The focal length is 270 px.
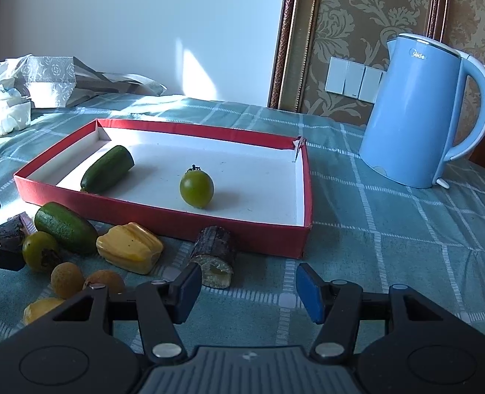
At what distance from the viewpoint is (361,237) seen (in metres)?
0.264

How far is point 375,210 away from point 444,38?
0.578 m

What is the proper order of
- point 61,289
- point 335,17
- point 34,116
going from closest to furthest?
1. point 61,289
2. point 34,116
3. point 335,17

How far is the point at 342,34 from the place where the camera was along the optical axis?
544 mm

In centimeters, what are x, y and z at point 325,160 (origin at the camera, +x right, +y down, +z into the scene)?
(12.7, -5.5, 40.7)

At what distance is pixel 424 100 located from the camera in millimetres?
324

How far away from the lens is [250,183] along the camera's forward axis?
1.049 feet

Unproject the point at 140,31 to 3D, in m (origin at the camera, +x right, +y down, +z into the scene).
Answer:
(-0.310, -0.500, 0.688)

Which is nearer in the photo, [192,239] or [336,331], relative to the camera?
[336,331]

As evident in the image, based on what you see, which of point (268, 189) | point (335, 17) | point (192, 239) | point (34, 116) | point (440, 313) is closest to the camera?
point (440, 313)

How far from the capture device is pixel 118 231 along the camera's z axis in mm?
204

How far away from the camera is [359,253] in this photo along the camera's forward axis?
0.243m

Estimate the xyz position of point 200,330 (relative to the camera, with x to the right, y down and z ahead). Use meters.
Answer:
(-0.028, 0.089, 0.168)

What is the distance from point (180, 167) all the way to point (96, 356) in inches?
11.77

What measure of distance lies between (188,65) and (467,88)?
0.827m

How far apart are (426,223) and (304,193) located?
0.178 m

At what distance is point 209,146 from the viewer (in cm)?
37.7

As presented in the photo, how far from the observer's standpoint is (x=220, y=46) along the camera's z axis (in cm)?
68.0

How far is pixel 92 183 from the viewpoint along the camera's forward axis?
0.255m

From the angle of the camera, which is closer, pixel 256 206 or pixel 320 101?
pixel 256 206

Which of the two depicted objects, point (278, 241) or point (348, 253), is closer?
point (278, 241)

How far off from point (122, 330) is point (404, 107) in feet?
1.433

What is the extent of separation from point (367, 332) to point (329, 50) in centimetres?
61.6
